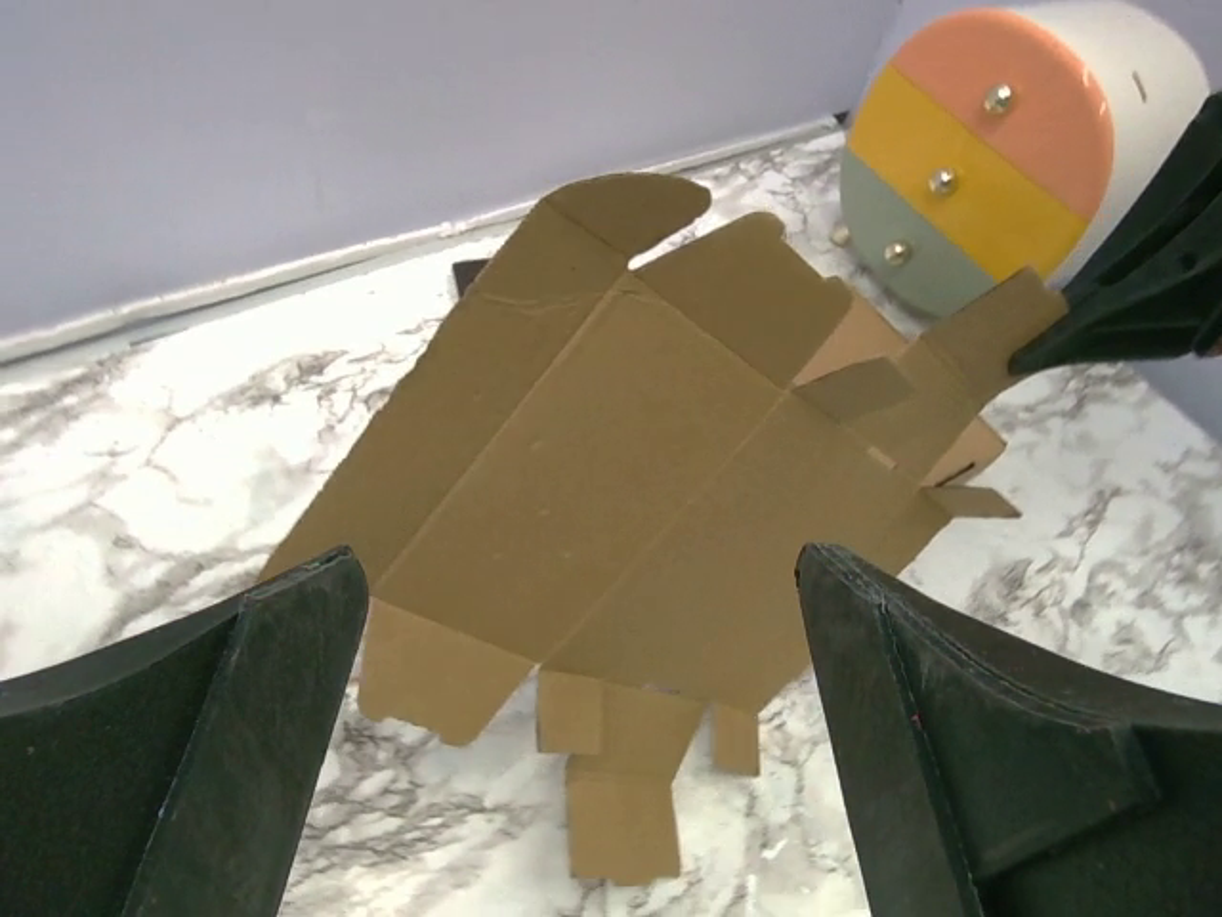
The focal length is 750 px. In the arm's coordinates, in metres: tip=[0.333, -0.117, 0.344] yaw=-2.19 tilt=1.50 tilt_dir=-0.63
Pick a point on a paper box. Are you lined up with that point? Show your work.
Paper box: pixel (587, 491)
Going straight down, the gripper lands at: (497, 847)
Error right in the image ≈ 0.017 m
Error up in the image ≈ 0.100 m
Image right, in the arm's axes = (cos(yaw), sin(yaw)) = (cos(-2.19), sin(-2.19)) = (-0.580, -0.814)
Image up, in the arm's axes = (-sin(yaw), cos(yaw)) = (0.814, -0.580)
Move = error right × image right + error up × image up = 0.017 × (-0.580, -0.814) + 0.100 × (0.814, -0.580) = (0.072, -0.072) m
Goal = tip + move = (0.333, -0.117) + (0.072, -0.072) = (0.405, -0.189) m
Distance to move = √(0.072² + (-0.072)²) = 0.102 m
Lined up (within 0.02 m)? 0.102 ≥ 0.02, so no
